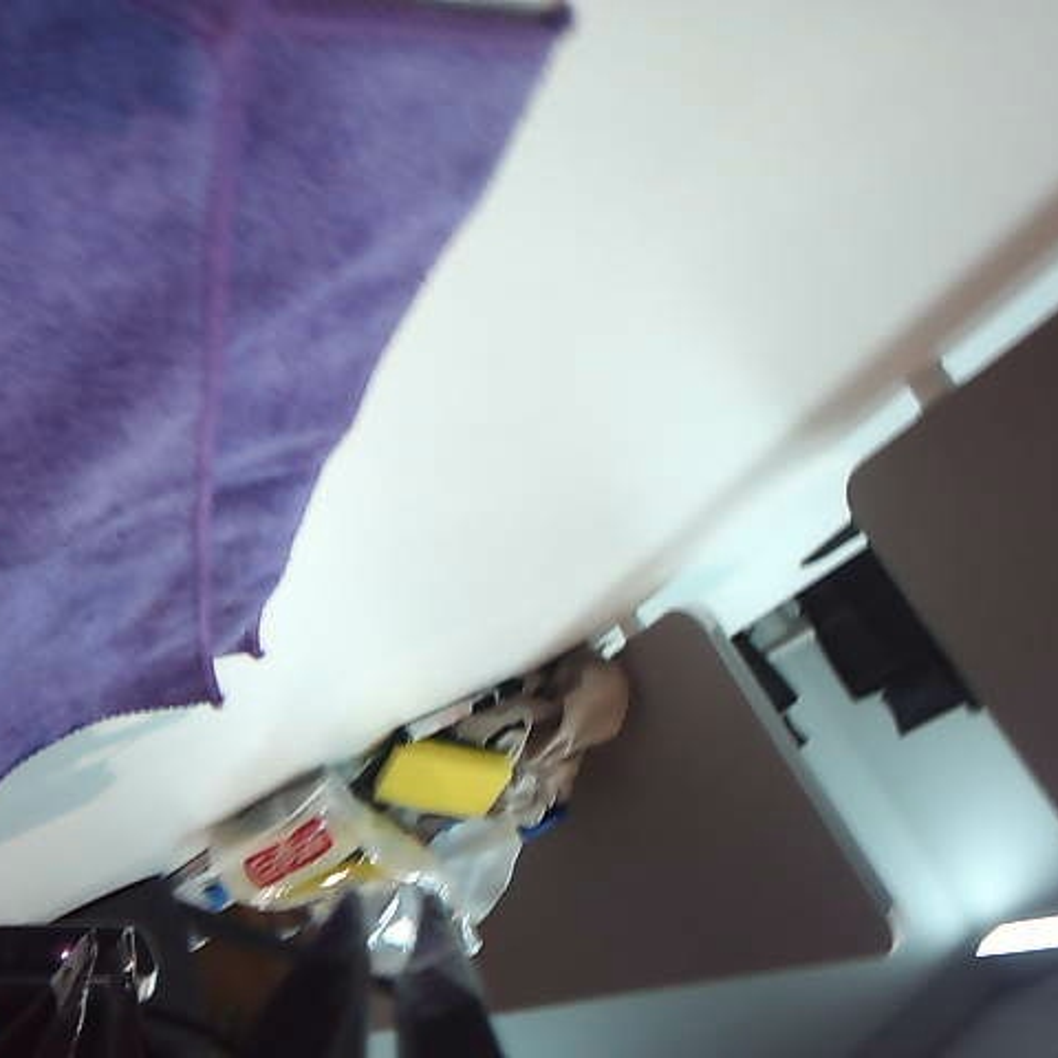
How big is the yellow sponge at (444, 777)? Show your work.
Real span ≈ 10.6 cm
Endpoints: (384, 766), (500, 789)
Span in pixels = √((500 - 384)² + (789 - 766)²) = 118 px
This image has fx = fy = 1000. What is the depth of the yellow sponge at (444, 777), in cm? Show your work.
Distance from the camera = focal length × real span / span in pixels = 1000 × 10.6 / 118 = 89.8 cm
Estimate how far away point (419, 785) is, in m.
0.863
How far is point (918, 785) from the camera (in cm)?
575.7
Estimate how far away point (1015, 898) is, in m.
5.553
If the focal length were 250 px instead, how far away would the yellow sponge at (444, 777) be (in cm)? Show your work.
Distance from the camera = focal length × real span / span in pixels = 250 × 10.6 / 118 = 22.5 cm
